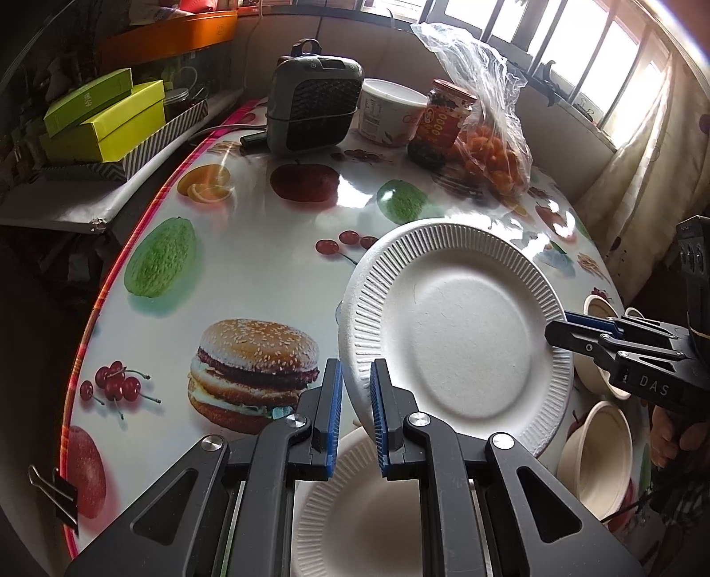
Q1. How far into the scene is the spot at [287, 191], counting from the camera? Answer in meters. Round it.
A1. ~0.27 m

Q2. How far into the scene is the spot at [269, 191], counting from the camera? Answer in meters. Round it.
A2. ~0.27 m

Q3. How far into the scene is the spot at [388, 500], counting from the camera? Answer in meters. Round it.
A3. ~0.14 m

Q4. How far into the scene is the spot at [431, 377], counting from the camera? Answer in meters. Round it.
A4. ~0.14 m

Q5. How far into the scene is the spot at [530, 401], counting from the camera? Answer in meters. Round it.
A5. ~0.14 m

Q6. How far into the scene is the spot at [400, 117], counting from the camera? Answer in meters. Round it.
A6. ~0.33 m

